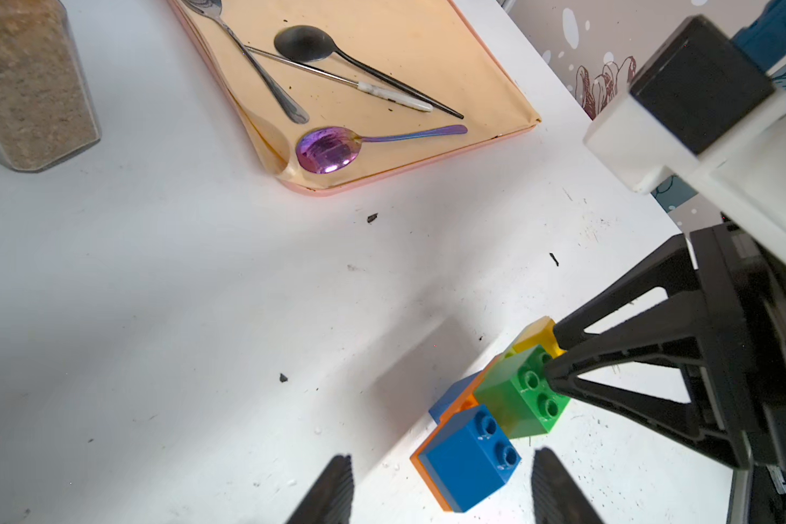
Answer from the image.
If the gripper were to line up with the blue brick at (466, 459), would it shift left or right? right
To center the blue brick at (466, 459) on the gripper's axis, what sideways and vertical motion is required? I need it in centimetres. right: 1.3, down: 6.9
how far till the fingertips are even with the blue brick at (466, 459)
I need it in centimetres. 5.2
